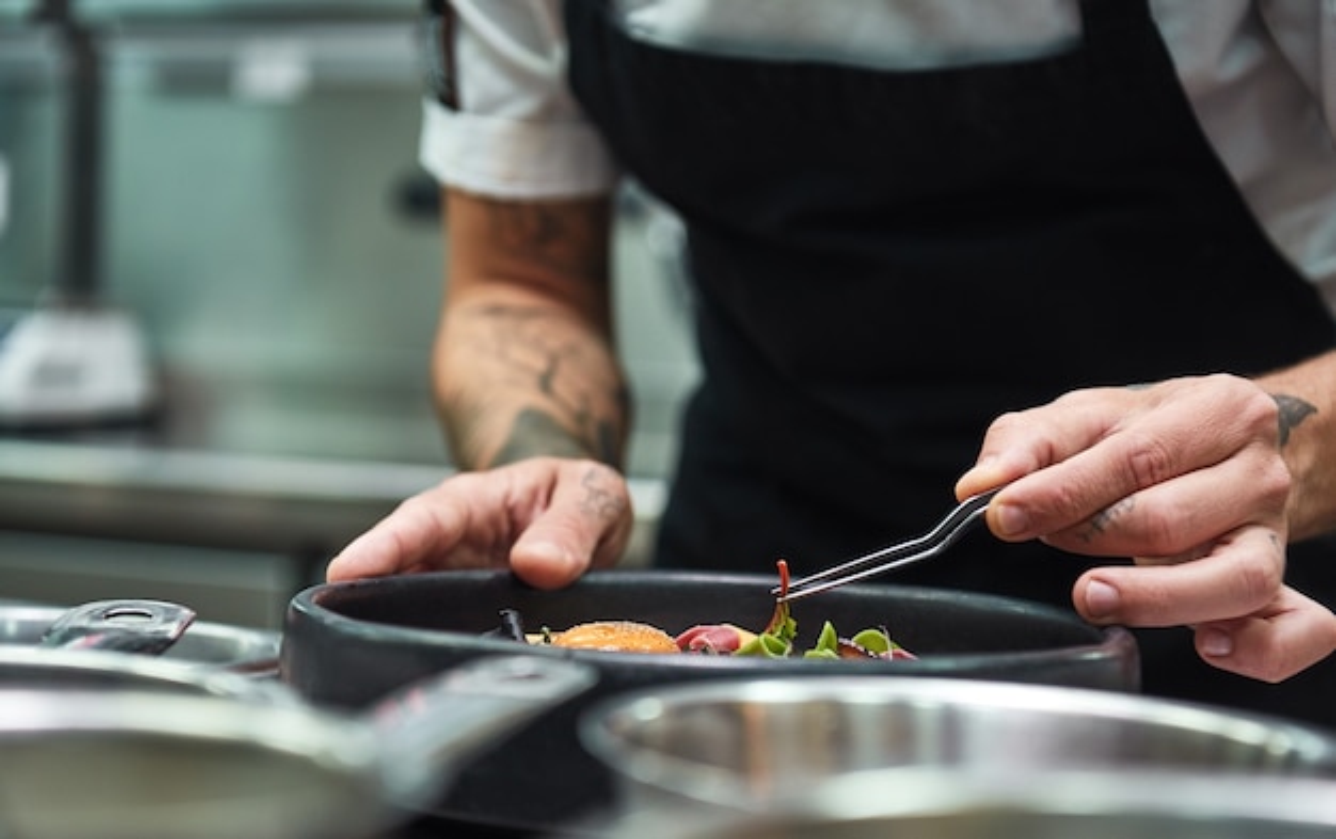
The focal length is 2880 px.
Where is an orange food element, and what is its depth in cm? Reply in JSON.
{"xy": [617, 637], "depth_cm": 96.0}
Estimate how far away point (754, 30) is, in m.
1.267
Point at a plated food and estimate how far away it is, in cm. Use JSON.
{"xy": [713, 637], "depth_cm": 96.5}
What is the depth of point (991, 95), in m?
1.229
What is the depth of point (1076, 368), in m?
1.277
